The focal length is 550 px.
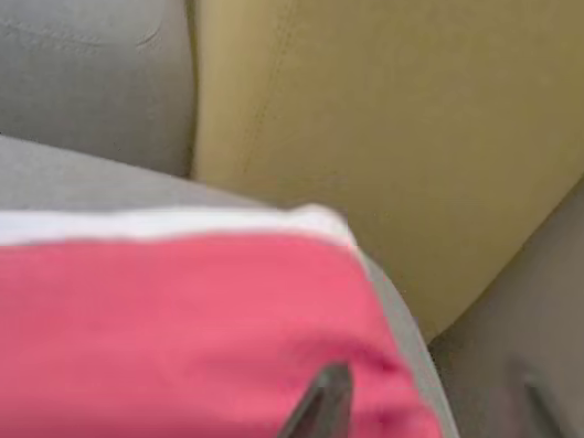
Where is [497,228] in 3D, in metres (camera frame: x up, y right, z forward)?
(-0.005, 0.185, 0.483)

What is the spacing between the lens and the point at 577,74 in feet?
1.258

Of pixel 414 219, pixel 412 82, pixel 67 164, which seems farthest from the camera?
pixel 414 219

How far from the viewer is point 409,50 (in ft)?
1.207

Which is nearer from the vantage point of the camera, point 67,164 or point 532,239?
point 67,164

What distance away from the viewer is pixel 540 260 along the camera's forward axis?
52.3 cm

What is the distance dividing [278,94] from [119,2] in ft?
0.522

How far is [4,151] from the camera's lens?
305 millimetres

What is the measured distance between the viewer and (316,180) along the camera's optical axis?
1.423ft

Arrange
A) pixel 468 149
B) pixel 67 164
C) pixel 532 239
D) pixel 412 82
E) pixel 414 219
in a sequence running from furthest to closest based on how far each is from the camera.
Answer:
1. pixel 532 239
2. pixel 414 219
3. pixel 468 149
4. pixel 412 82
5. pixel 67 164

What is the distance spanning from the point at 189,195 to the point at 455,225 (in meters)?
0.243

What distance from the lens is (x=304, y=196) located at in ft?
1.454

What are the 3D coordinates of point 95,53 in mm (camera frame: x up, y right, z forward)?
(113, -134, 454)

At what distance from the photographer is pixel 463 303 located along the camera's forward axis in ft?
1.796

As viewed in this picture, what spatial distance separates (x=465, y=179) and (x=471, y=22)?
0.406ft

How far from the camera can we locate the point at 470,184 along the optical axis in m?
0.444

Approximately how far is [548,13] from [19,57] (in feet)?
1.143

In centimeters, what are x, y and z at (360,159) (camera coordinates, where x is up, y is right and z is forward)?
(4.4, 5.1, 42.1)

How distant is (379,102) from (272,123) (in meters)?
0.079

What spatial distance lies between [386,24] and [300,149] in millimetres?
106

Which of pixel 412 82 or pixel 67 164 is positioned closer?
pixel 67 164

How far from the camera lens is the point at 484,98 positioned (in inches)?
15.39

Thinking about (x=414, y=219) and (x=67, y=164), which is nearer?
(x=67, y=164)
